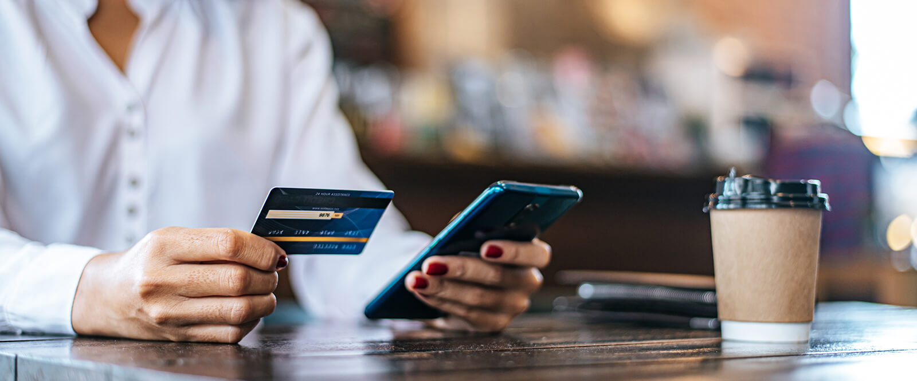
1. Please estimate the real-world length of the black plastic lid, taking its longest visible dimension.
about 7.6 centimeters
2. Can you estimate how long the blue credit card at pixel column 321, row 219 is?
about 8.1 centimeters
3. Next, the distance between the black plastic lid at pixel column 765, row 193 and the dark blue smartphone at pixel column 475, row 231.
about 19.7 centimeters
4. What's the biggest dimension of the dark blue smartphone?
about 17.3 centimeters
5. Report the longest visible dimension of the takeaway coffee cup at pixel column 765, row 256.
about 10.5 centimeters
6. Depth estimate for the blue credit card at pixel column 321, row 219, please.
about 65.3 centimeters
